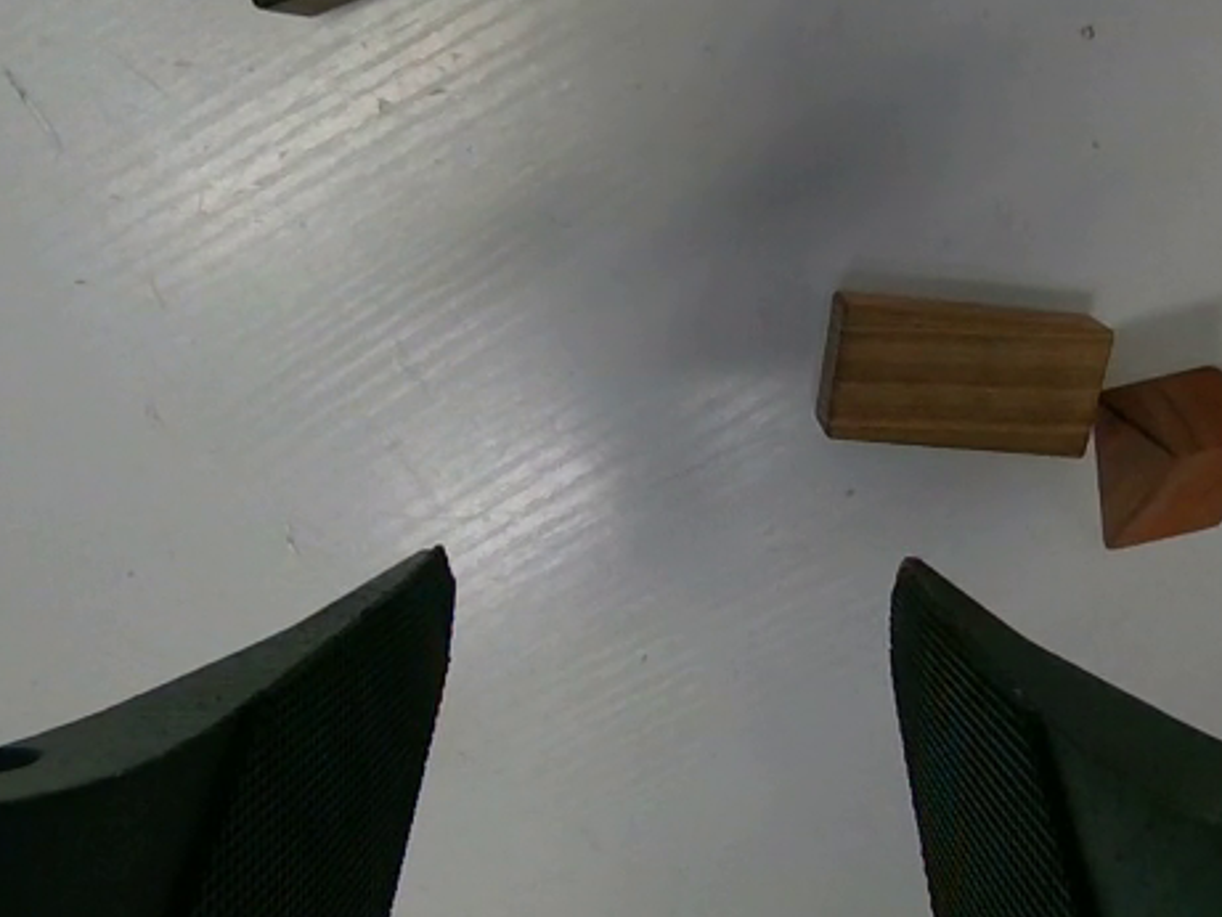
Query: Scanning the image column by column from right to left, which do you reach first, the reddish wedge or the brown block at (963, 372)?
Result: The reddish wedge.
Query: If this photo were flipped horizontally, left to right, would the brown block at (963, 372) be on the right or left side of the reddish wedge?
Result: Right.
